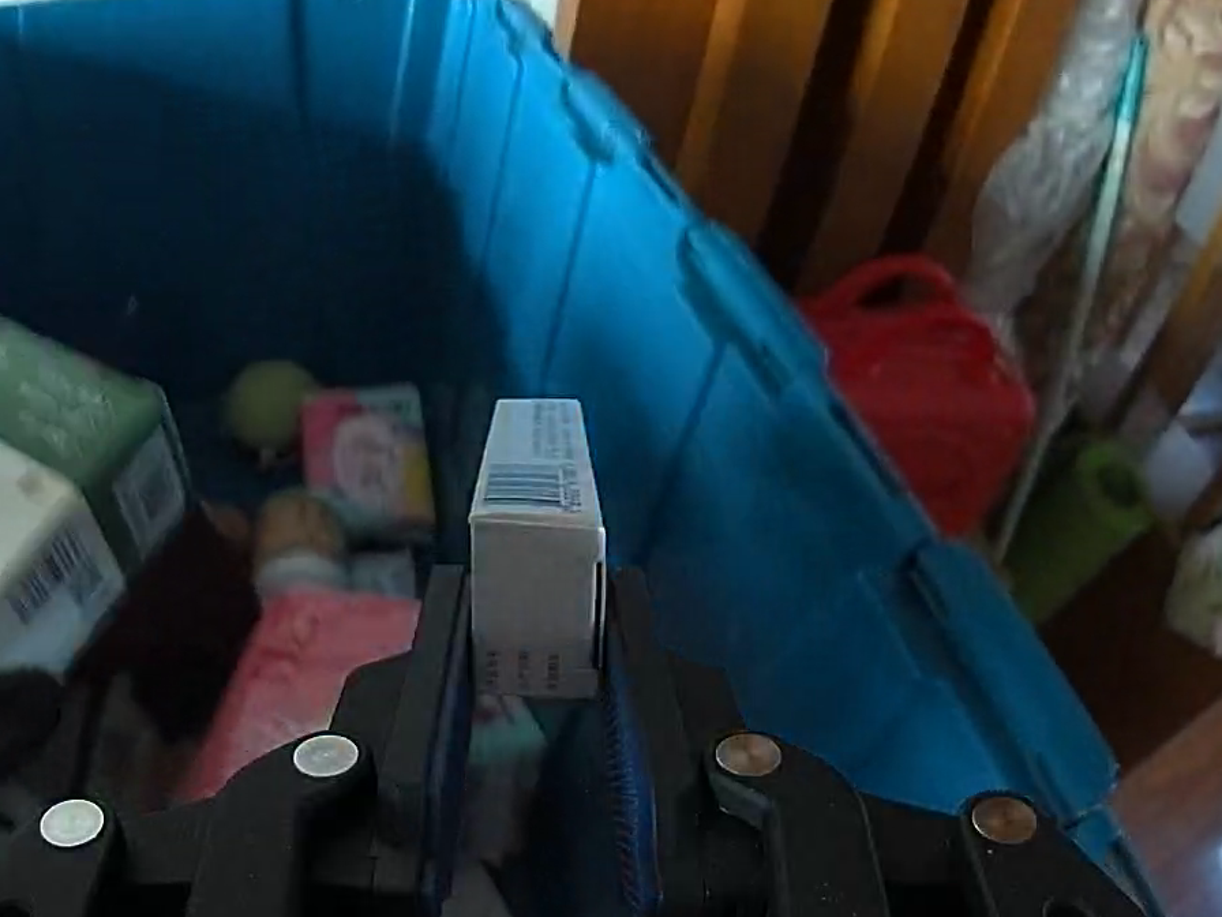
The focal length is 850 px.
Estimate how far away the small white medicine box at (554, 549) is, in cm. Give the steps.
Actual span ≈ 1.7 cm
Edges: (469, 549), (606, 549)
Span in the image = 606 - 469 = 137 px
Depth = focal length * actual span / span in the image = 850 * 1.7 / 137 = 10.5 cm
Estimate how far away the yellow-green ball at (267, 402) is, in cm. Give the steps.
Actual span ≈ 6.3 cm
Edges: (249, 454), (282, 360)
Span in the image = sqrt((282 - 249)^2 + (454 - 360)^2) = 100 px
Depth = focal length * actual span / span in the image = 850 * 6.3 / 100 = 53.5 cm
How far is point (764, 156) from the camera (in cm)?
69.2
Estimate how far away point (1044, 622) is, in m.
1.029
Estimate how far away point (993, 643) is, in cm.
13.4
